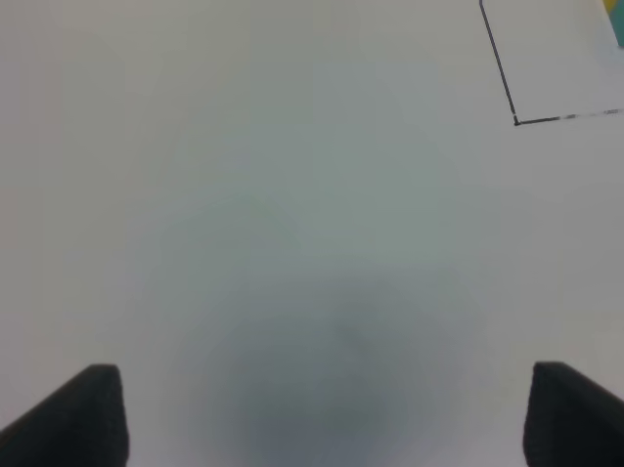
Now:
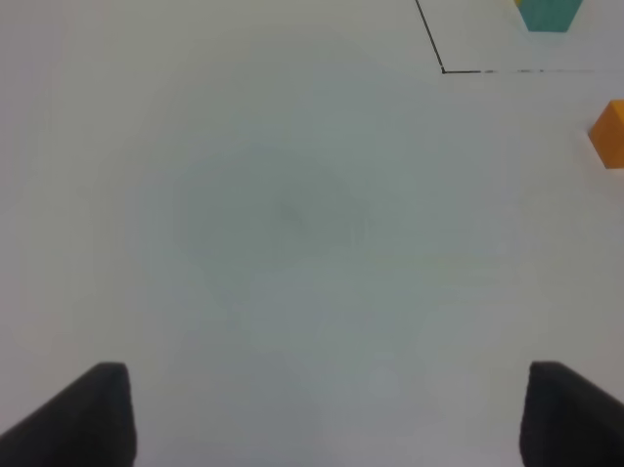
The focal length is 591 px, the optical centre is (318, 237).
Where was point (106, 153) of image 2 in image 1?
[164, 278]
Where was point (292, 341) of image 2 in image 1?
out of view
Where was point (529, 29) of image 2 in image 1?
[620, 43]
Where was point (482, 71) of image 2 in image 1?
[562, 117]
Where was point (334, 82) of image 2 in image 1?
[391, 154]
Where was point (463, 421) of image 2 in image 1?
out of view
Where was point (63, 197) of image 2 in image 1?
[130, 337]
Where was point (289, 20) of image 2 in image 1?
[337, 68]
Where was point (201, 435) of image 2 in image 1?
out of view
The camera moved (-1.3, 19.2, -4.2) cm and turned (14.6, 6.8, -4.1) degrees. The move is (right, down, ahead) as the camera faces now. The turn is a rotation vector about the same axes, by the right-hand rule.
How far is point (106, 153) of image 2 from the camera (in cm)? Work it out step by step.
Match in image 1: (164, 278)
Lens distortion: small
Without the rotation = (164, 278) rotated by (-14.6, -6.8, 4.1) degrees = (67, 425)
Parallax in y = 425 - 153 = 272 px
Pixels from centre = 425 - 237 = 188 px
Depth = (focal length · move down - pixels from centre · move ahead) / parallax = (591 · 19.2 - 188 · (-4.2)) / 272 = (11347.2 - (-789.6)) / 272 = 12136.8 / 272 = 44.6 cm
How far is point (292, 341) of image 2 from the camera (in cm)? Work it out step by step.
Match in image 1: out of view, so can't triangulate
Depth ≈ 37.5 cm
